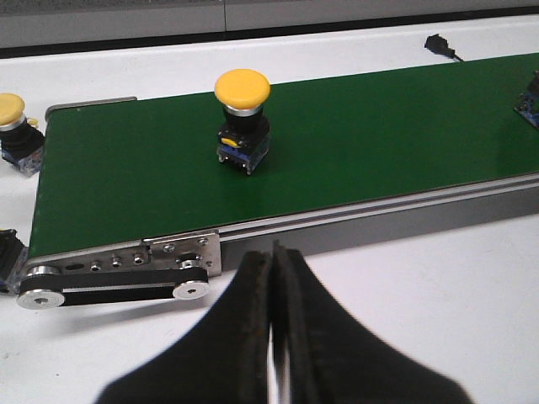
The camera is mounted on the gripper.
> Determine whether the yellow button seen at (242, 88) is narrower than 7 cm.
yes
